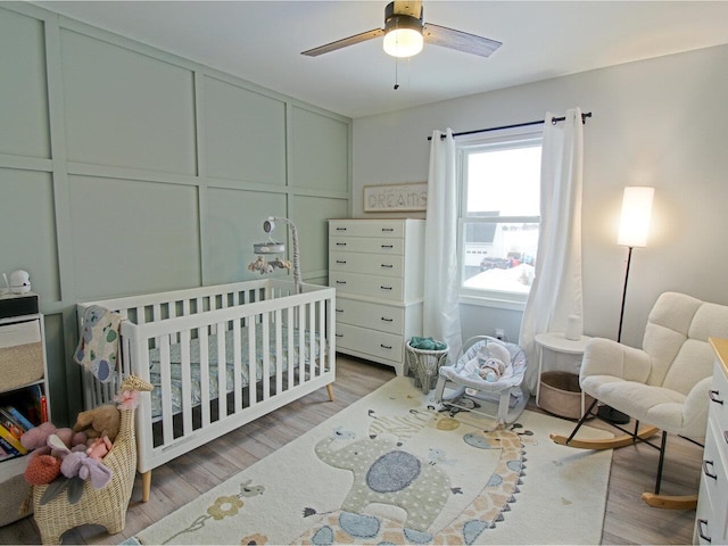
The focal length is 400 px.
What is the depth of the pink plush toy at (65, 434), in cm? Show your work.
Edges: (20, 440), (85, 434)
True size ≈ 28.8 cm
Size in the image = sqrt((85 - 20)^2 + (440 - 434)^2) = 65 px
Depth = focal length * true size / size in the image = 400 * 28.8 / 65 = 177.2 cm
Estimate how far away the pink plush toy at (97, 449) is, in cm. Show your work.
Edges: (107, 437), (91, 457)
True size ≈ 11.2 cm
Size in the image = sqrt((107 - 91)^2 + (457 - 437)^2) = 26 px
Depth = focal length * true size / size in the image = 400 * 11.2 / 26 = 172.3 cm
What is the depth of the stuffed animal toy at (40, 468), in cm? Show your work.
Edges: (24, 472), (60, 472)
True size ≈ 14.5 cm
Size in the image = 60 - 24 = 36 px
Depth = focal length * true size / size in the image = 400 * 14.5 / 36 = 161.1 cm
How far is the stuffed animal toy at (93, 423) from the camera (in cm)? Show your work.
Edges: (73, 425), (120, 425)
True size ≈ 21.5 cm
Size in the image = 120 - 73 = 47 px
Depth = focal length * true size / size in the image = 400 * 21.5 / 47 = 183.0 cm
